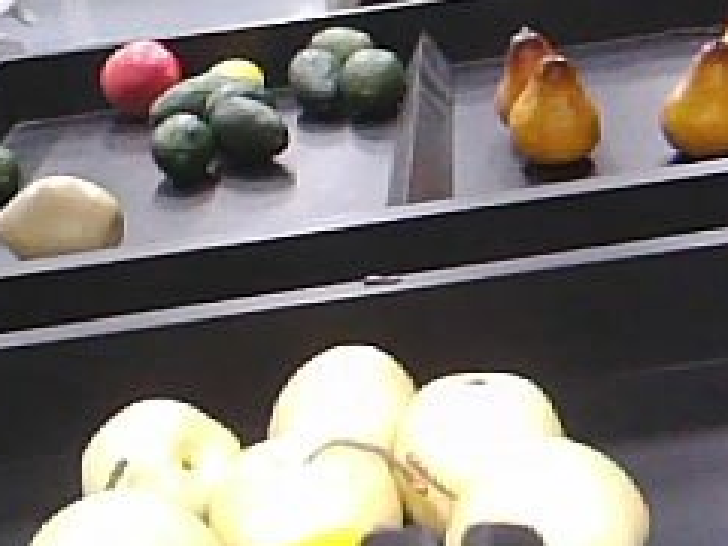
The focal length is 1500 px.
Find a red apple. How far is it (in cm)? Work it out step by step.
Position in the image: (138, 68)
Edges: (111, 102), (165, 48)
Span in the image = √((165 − 111)² + (102 − 48)²) = 76 px
True span ≈ 7.8 cm
Distance from the camera = focal length × true span ÷ span in the image = 1500 × 7.8 ÷ 76 = 153.9 cm
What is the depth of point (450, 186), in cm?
121.3
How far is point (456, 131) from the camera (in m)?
1.378
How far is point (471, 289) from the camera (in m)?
0.833
